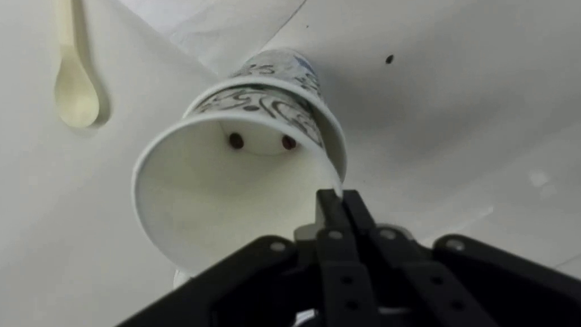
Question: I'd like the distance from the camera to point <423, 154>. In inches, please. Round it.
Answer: 13in.

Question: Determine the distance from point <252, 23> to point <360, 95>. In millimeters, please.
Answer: 96mm.

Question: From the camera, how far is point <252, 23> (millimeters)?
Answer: 288mm.

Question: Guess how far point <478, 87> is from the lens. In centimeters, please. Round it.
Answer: 31cm.

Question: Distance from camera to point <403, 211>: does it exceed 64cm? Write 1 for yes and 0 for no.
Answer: 0

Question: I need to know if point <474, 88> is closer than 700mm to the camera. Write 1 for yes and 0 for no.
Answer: 1

